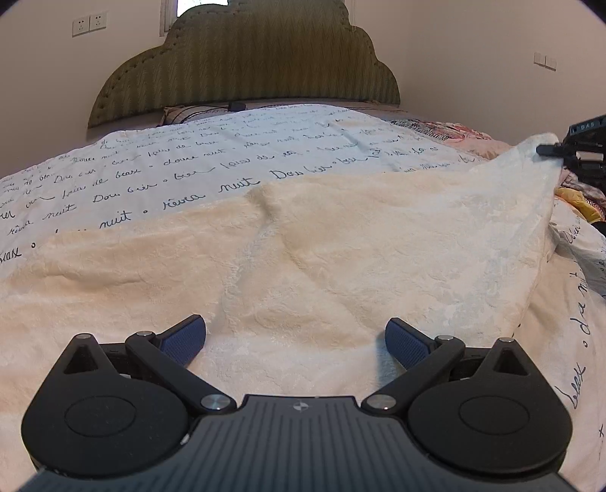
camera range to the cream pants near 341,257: 175 mm.
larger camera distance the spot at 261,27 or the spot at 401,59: The spot at 401,59.
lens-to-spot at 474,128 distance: 1444 mm.
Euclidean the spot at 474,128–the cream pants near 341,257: 1864 mm.
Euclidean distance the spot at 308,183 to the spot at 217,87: 1237 mm.
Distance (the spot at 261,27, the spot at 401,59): 1133 mm.
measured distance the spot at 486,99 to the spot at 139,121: 1938 mm.
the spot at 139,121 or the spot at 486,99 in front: The spot at 139,121.
